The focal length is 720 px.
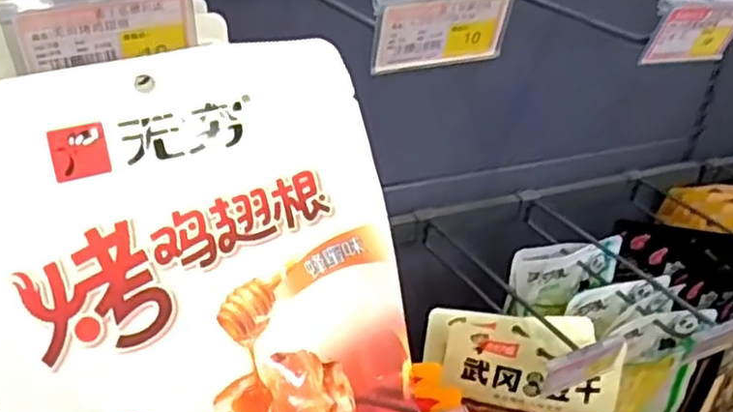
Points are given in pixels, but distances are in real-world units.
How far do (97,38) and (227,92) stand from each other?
7.9cm

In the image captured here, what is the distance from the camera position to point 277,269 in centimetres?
28.3

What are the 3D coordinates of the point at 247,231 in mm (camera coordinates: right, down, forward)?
(-47, 10, 280)

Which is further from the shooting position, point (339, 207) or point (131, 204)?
point (339, 207)

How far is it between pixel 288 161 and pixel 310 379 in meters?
0.087

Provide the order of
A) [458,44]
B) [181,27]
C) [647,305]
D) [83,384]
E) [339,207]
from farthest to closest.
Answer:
[647,305], [458,44], [181,27], [339,207], [83,384]

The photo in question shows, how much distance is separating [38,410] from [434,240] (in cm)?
60.1

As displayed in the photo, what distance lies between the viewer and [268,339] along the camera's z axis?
0.277 metres

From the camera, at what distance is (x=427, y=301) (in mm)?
922

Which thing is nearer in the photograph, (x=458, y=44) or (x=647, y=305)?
(x=458, y=44)

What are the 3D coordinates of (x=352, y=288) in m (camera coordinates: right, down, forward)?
(-0.006, 0.034, 0.298)

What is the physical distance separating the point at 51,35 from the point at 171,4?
0.052m

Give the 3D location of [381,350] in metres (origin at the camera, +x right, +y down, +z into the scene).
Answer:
(0.006, 0.061, 0.305)

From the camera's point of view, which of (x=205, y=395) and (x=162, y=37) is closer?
(x=205, y=395)

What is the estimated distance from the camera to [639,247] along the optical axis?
0.892 metres

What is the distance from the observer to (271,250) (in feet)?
0.929

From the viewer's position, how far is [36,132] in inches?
10.44

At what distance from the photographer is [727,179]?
1008 millimetres

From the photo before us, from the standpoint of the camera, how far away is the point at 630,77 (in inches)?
32.87

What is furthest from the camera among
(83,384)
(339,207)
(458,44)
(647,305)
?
(647,305)

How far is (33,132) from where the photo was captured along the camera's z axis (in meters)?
0.265

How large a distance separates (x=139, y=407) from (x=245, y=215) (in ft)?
0.264

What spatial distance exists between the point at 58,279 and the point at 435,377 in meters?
0.464
